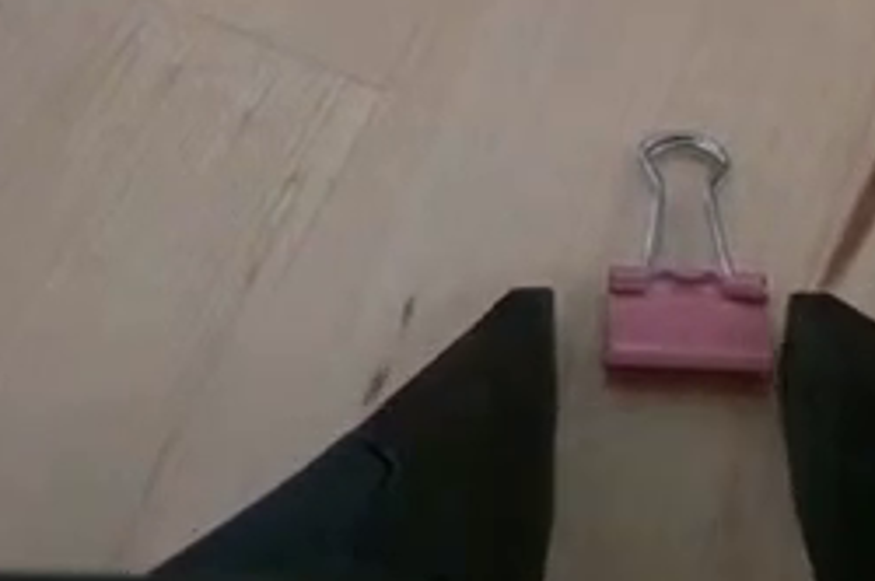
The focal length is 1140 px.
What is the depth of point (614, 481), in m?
0.104
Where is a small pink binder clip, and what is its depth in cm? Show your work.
Position in the image: (687, 313)
Edges: (687, 372), (699, 135)
Size in pixels = √((699 − 687)² + (372 − 135)²) = 237 px
Physical size ≈ 2.4 cm
Distance = focal length × physical size ÷ size in pixels = 1140 × 2.4 ÷ 237 = 11.5 cm
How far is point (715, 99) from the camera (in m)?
0.117
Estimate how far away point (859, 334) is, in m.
0.092
